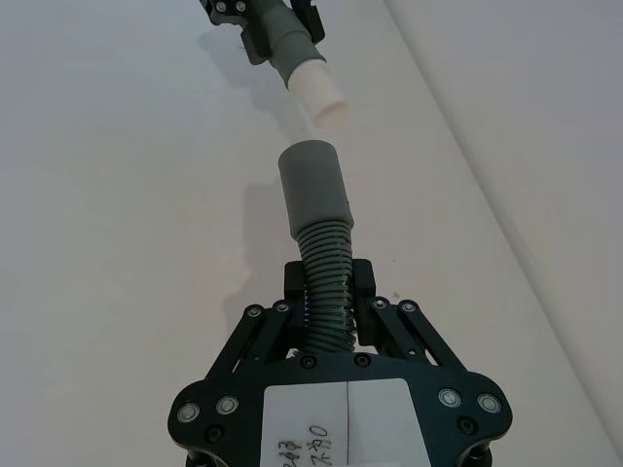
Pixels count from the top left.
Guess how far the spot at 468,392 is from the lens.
10.3 cm
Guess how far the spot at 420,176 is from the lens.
35.1 cm
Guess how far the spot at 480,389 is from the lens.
10.4 cm
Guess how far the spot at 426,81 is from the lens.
41.9 cm
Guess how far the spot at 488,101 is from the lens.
40.3 cm
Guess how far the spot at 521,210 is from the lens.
37.7 cm
